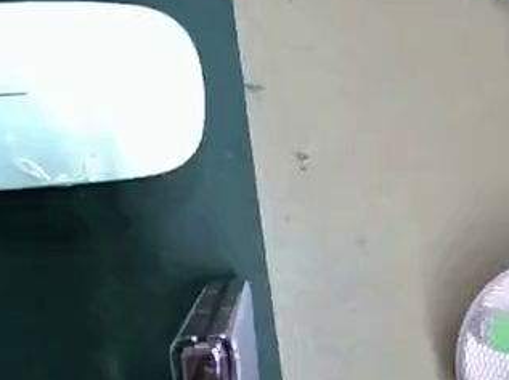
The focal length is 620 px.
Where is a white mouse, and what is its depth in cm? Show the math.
Location: (2, 95)
Edge pixels: (16, 3), (31, 186)
Apparent size = √((31 − 16)² + (186 − 3)²) = 184 px
True size ≈ 5.6 cm
Depth = focal length × true size / apparent size = 620 × 5.6 / 184 = 18.9 cm
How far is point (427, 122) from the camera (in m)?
0.250
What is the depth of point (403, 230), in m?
0.251
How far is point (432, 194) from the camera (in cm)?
25.3
